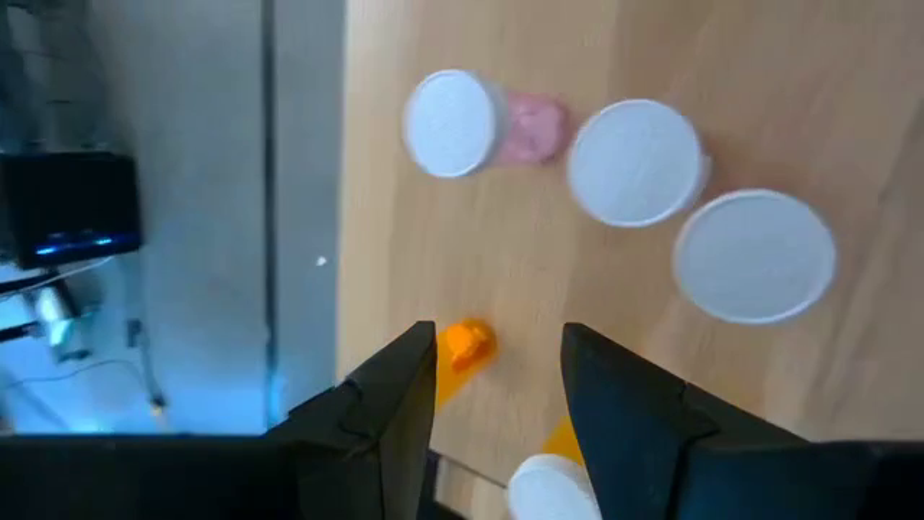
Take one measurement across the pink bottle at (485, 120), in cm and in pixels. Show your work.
True size ≈ 2.0 cm
Edges: (485, 81), (485, 166)
Size in the image = 166 - 81 = 85 px
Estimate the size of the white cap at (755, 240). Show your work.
True size ≈ 2.6 cm
Edges: (755, 189), (755, 324)
Size in the image = 324 - 189 = 135 px
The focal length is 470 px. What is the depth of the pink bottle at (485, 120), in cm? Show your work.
Distance = focal length * true size / size in the image = 470 * 2.0 / 85 = 11.1 cm
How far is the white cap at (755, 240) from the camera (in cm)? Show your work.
Distance = focal length * true size / size in the image = 470 * 2.6 / 135 = 9.1 cm
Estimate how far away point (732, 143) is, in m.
0.136
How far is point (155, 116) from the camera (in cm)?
206.2
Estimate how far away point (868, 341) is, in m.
0.129
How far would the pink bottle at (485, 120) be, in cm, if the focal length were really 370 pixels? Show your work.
Distance = focal length * true size / size in the image = 370 * 2.0 / 85 = 8.7 cm
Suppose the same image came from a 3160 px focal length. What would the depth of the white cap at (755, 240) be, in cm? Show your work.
Distance = focal length * true size / size in the image = 3160 * 2.6 / 135 = 60.9 cm
